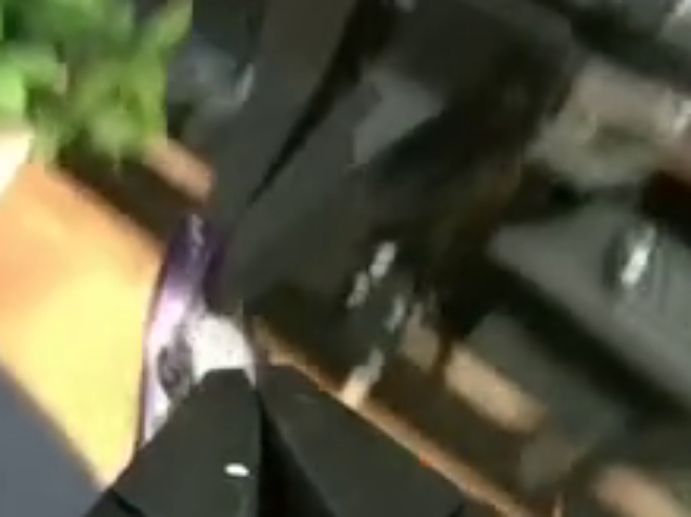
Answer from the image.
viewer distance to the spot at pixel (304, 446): 84 mm.
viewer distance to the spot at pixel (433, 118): 203 mm.
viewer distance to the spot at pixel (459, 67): 198 mm.
